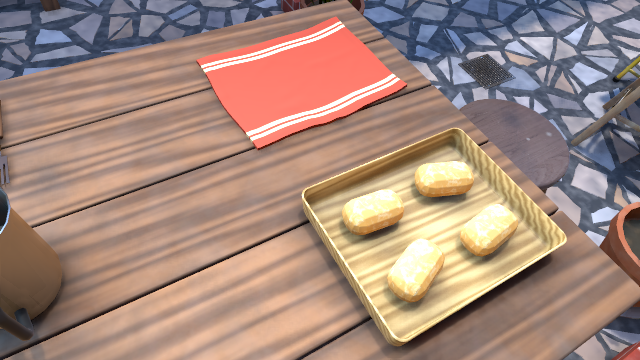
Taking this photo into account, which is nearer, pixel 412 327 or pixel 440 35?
pixel 412 327

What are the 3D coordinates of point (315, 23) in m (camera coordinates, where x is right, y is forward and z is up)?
(-0.009, 0.925, 0.330)

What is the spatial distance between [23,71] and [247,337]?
73.01 inches

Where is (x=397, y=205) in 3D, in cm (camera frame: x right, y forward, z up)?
(10.7, 60.7, -3.5)

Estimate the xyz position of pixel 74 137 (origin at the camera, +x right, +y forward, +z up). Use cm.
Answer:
(-38.1, 68.2, 6.6)

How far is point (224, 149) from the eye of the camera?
69.6 centimetres

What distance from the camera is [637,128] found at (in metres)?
1.69

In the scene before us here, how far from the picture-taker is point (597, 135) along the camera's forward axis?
1.93 m

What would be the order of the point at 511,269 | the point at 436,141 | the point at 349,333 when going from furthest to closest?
the point at 436,141, the point at 511,269, the point at 349,333

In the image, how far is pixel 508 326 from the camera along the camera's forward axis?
1.850 feet

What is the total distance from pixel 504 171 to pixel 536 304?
227mm

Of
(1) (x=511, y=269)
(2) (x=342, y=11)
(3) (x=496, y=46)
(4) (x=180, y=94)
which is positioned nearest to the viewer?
(1) (x=511, y=269)

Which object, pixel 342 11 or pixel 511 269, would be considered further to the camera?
pixel 342 11

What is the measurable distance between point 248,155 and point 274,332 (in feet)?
0.92

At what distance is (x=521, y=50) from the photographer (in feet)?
7.42

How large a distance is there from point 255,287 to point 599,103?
2.10 meters

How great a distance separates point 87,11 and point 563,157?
2.14 metres

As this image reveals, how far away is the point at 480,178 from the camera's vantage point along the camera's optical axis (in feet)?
2.31

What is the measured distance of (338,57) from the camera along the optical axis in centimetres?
85.5

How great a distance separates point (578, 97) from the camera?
207.5cm

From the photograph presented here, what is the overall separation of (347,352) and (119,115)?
20.30 inches

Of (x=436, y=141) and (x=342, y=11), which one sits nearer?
(x=436, y=141)

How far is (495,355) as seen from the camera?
0.54 meters
